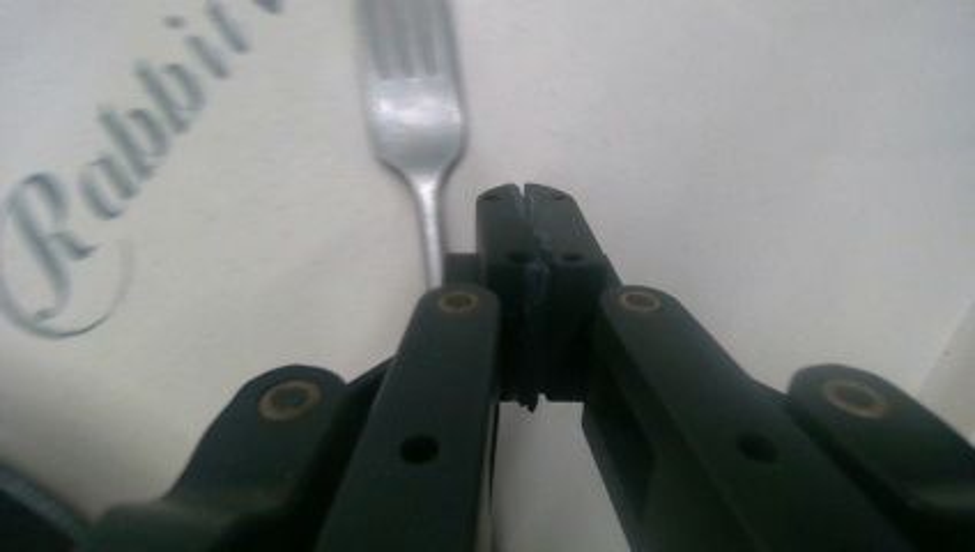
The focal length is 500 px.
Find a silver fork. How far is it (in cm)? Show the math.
Pixel: (415, 109)
Endpoints: (373, 145), (462, 135)
Size in pixels = sqrt((462 - 373)**2 + (145 - 135)**2) = 90 px
True size ~ 2.2 cm
Distance from the camera = focal length * true size / size in pixels = 500 * 2.2 / 90 = 12.2 cm
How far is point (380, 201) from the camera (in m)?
0.122
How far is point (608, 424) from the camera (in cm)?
7.9
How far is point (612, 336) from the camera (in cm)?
7.5
